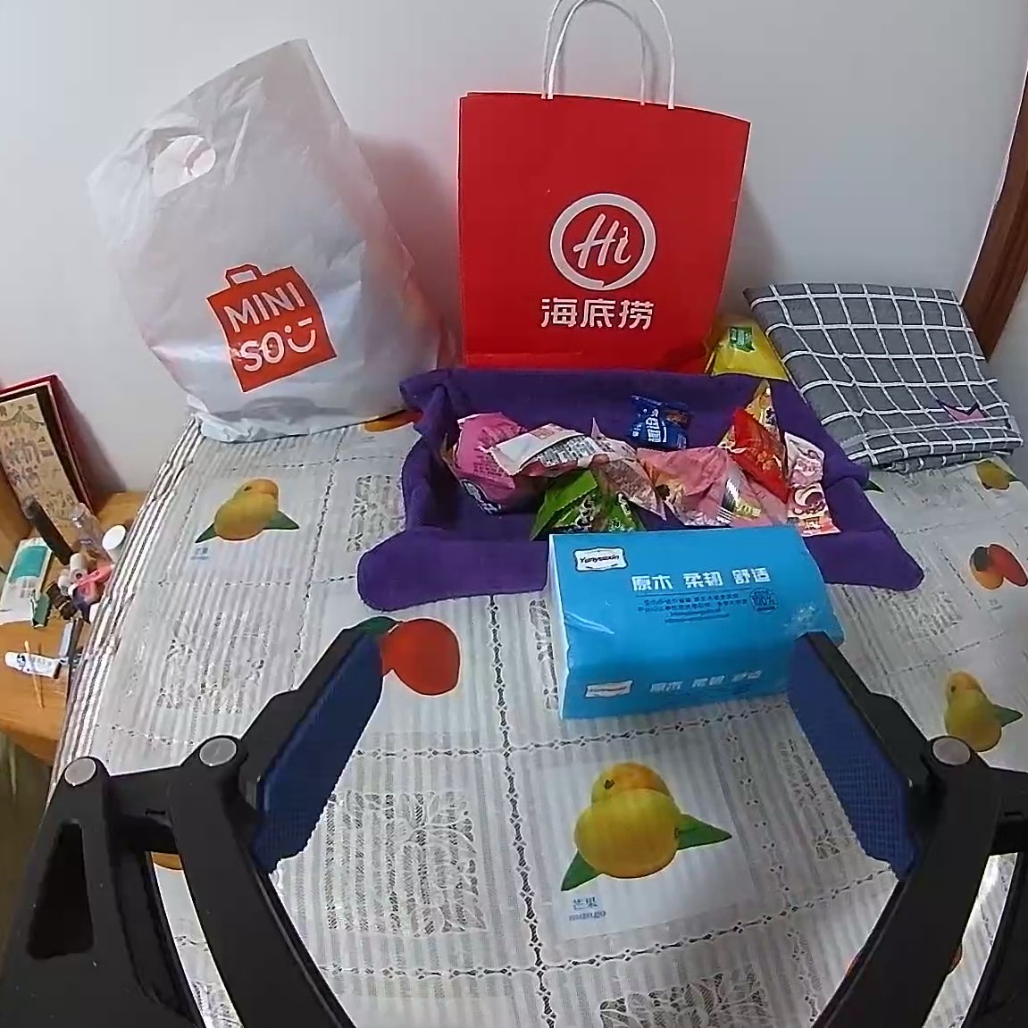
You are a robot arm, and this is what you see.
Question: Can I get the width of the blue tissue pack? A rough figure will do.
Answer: 10 cm

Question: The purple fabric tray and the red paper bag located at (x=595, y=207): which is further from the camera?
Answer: the red paper bag

